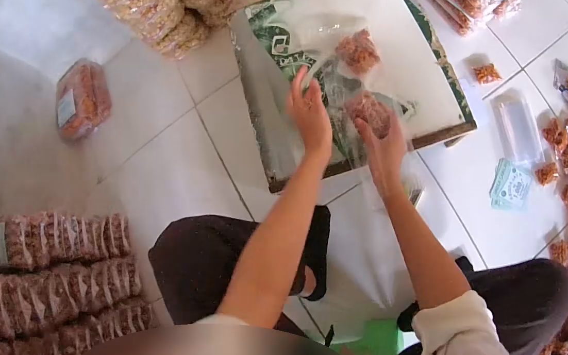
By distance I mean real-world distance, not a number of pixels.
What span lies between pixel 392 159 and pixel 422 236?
12.6 cm

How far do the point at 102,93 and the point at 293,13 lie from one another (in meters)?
0.689

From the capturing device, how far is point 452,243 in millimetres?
622

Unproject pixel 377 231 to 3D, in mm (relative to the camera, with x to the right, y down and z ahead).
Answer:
(203, 120, 669)

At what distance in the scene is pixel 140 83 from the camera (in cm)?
87.7

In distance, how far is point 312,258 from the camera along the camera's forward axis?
23.73 inches

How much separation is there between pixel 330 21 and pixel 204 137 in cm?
43.3

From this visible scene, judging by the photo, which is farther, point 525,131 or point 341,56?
point 525,131

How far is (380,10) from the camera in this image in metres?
0.540

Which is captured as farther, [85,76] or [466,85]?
[85,76]

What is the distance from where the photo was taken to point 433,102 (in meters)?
0.512

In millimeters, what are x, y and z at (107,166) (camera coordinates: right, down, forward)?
(-547, -27, 874)

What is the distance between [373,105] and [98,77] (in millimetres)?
922

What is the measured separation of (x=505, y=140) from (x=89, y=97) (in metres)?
1.191

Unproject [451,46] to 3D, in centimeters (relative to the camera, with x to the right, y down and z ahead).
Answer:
(44.7, -34.3, 70.4)

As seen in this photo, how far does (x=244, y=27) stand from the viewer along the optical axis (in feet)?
1.982

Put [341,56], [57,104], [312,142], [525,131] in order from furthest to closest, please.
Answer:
[57,104] → [525,131] → [341,56] → [312,142]

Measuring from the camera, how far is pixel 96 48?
90.0cm

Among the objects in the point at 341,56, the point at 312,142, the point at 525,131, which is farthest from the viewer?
the point at 525,131

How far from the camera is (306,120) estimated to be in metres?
0.447

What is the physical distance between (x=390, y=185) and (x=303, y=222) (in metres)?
0.132

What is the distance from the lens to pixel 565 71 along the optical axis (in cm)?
57.6
